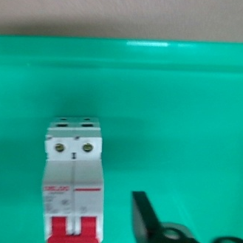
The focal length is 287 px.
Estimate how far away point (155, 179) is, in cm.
23.4
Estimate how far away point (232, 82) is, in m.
0.209
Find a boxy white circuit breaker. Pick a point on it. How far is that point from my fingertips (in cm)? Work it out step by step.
Where the fingertips would meet: at (61, 201), depth ≈ 16.4 cm
Boxy white circuit breaker: at (73, 190), depth ≈ 16.5 cm
Ahead = object depth − fingertip depth = 16.5 − 16.4 = 0.1 cm
Right of the fingertips ≈ 0.7 cm
Down from the fingertips ≈ -0.6 cm
Distance = √(ahead² + right² + down²) = √(0.1² + 0.7² + (-0.6)²) = 0.9 cm
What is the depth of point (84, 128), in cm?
19.7
